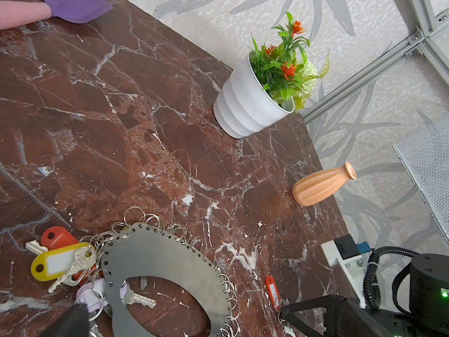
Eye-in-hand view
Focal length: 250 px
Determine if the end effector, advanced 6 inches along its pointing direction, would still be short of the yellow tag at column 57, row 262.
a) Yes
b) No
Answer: b
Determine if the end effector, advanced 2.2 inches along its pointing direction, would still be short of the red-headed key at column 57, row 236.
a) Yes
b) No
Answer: a
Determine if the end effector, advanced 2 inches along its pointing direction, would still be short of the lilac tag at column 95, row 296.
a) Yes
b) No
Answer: a
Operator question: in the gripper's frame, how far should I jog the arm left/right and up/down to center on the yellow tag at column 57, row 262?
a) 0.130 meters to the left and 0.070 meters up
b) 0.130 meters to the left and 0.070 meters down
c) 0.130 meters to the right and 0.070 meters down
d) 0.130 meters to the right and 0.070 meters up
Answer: b
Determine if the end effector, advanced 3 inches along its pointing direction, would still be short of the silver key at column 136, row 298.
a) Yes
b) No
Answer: a
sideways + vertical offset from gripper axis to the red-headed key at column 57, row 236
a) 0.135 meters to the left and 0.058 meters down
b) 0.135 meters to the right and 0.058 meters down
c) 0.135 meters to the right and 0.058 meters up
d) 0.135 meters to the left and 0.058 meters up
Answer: a
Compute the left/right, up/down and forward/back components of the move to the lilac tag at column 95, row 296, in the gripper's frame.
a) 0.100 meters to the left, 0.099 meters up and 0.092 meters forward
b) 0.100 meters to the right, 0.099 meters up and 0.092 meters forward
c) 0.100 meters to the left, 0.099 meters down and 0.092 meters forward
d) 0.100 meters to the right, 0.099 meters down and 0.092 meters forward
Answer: c
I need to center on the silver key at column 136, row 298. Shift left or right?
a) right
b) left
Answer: b
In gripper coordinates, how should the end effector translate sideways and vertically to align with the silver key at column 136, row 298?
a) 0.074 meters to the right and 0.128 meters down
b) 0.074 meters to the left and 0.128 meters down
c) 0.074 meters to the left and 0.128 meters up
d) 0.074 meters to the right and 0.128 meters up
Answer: b
